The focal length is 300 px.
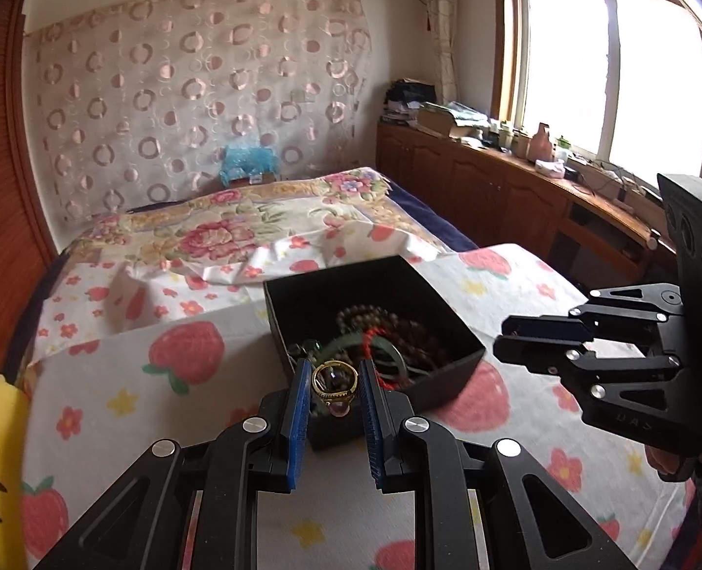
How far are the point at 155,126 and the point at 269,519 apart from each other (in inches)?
78.99

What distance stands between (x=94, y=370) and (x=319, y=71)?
2062 millimetres

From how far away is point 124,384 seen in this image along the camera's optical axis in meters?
0.20

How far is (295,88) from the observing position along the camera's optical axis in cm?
164.6

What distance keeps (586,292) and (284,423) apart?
1.76 metres

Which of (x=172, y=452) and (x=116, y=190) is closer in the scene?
(x=172, y=452)

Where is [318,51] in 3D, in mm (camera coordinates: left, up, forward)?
(191, 1535, 1532)

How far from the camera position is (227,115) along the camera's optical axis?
1.58 m

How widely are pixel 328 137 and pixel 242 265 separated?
1.48m

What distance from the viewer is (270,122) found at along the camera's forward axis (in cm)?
173.5

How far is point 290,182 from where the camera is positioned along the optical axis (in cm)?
130.3

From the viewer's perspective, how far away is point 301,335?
265mm

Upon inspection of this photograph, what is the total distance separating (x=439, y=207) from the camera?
176.7 centimetres

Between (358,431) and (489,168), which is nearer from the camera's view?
(358,431)

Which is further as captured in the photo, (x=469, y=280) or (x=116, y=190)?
(x=116, y=190)

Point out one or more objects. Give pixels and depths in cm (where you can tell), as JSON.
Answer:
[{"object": "floral bedspread", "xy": [219, 239], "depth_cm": 95.2}, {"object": "gold ring", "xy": [335, 384]}, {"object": "black jewelry box", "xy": [454, 369], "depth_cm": 18.0}]

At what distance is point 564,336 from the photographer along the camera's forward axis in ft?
0.47

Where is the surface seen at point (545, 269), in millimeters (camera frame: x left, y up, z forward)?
(-294, 25, 387)
